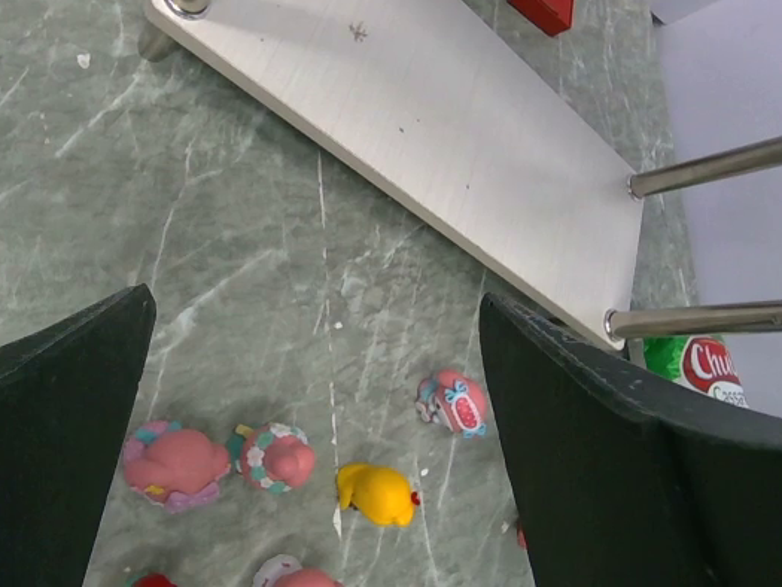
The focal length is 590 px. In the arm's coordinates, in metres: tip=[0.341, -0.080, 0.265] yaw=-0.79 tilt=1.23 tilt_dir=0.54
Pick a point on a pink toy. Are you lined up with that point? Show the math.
Pink toy: pixel (175, 464)
Going straight down, the gripper lands at: (93, 354)
Gap right in the image ≈ 0.038 m
Gap up in the image ≈ -0.059 m
Image right, in the arm's axes = (cos(yaw), sin(yaw)) = (cos(-0.79), sin(-0.79)) = (0.704, -0.710)
Image up, in the arm's axes = (-sin(yaw), cos(yaw)) = (0.710, 0.704)
Move = gap right · image right + gap up · image up = 0.038 · (0.704, -0.710) + (-0.059) · (0.710, 0.704) = (-0.015, -0.069) m
Goal = tip + move = (0.341, -0.080) + (-0.015, -0.069) = (0.326, -0.149) m
Length of the move = √((-0.015)² + (-0.069)²) = 0.071 m
Lined up (within 0.02 m)? 0.071 ≥ 0.02, so no
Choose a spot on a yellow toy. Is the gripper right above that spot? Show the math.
Yellow toy: pixel (376, 490)
Going straight down, the gripper lands at: (93, 354)
Gap right in the image ≈ 0.183 m
Gap up in the image ≈ -0.083 m
Image right, in the arm's axes = (cos(yaw), sin(yaw)) = (cos(-0.79), sin(-0.79)) = (0.704, -0.710)
Image up, in the arm's axes = (-sin(yaw), cos(yaw)) = (0.710, 0.704)
Move = gap right · image right + gap up · image up = 0.183 · (0.704, -0.710) + (-0.083) · (0.710, 0.704) = (0.070, -0.188) m
Goal = tip + move = (0.341, -0.080) + (0.070, -0.188) = (0.411, -0.268) m
Length of the move = √(0.070² + (-0.188)²) = 0.201 m
Lined up (within 0.02 m)? 0.201 ≥ 0.02, so no
